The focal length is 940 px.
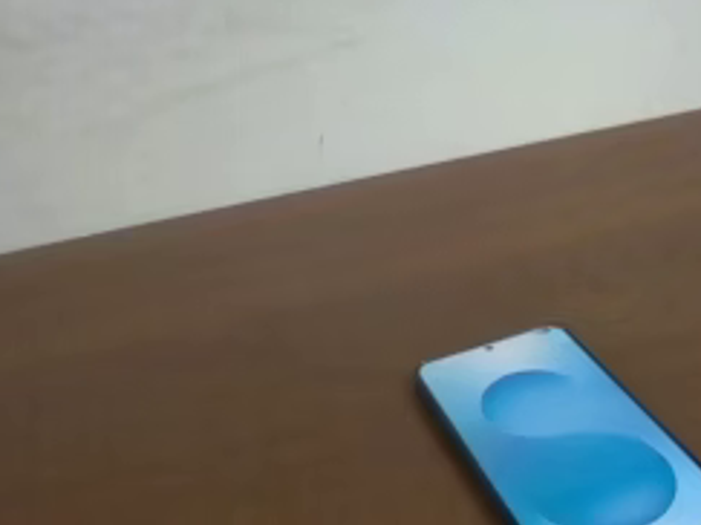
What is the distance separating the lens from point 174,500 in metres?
0.374

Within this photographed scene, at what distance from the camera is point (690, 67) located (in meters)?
0.667

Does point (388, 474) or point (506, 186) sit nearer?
point (388, 474)

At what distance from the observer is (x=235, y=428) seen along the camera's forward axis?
0.412 m

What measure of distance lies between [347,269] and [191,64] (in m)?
0.174

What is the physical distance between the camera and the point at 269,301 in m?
0.509

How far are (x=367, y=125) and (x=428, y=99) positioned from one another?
0.045 meters

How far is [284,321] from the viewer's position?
0.489 meters

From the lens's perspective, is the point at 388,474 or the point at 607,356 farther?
the point at 607,356

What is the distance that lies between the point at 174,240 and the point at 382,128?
0.159 meters

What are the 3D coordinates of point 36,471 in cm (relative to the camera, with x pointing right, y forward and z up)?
(-13.6, 40.4, -9.1)

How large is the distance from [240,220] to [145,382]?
0.585 ft

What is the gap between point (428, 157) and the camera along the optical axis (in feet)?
2.144

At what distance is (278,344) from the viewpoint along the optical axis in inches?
18.45

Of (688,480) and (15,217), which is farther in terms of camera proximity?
(15,217)

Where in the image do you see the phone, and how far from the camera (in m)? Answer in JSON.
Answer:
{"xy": [595, 474], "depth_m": 0.343}

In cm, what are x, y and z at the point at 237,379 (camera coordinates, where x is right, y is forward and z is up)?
(-5.3, 44.7, -5.6)

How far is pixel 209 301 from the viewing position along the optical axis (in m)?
0.519
